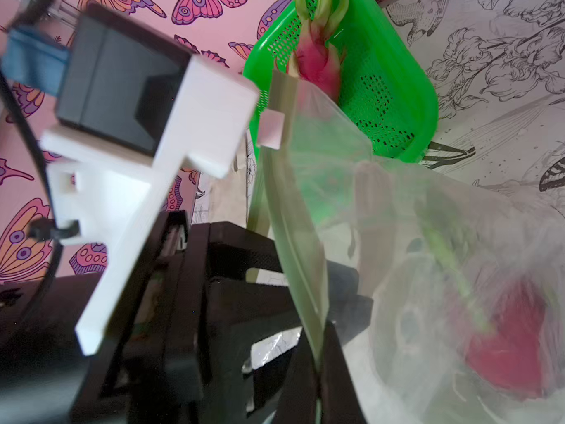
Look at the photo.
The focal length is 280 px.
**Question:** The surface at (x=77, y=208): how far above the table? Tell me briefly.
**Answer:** The surface at (x=77, y=208) is 35.4 cm above the table.

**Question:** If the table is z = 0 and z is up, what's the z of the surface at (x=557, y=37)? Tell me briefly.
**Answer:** The surface at (x=557, y=37) is 0.0 cm above the table.

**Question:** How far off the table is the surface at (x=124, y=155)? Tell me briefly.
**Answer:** The surface at (x=124, y=155) is 35.3 cm above the table.

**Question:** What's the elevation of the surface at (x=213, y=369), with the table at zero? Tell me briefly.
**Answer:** The surface at (x=213, y=369) is 31.7 cm above the table.

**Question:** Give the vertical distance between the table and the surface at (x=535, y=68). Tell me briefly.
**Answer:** Measured up from the table, the surface at (x=535, y=68) is at 0.0 cm.

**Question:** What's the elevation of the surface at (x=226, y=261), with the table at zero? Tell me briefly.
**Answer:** Relative to the table, the height of the surface at (x=226, y=261) is 29.7 cm.

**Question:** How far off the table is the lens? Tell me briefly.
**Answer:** The camera is 37.8 cm above the table.

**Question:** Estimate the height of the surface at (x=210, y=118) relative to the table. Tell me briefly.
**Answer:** The surface at (x=210, y=118) is 34.1 cm above the table.

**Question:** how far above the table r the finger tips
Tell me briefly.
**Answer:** The tool tip's height over the table is 29.2 cm.

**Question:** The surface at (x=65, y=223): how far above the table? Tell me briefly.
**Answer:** Measured up from the table, the surface at (x=65, y=223) is at 35.5 cm.

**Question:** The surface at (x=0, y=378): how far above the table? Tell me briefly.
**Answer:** Measured up from the table, the surface at (x=0, y=378) is at 35.7 cm.

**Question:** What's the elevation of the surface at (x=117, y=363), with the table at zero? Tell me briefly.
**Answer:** Measured up from the table, the surface at (x=117, y=363) is at 34.0 cm.

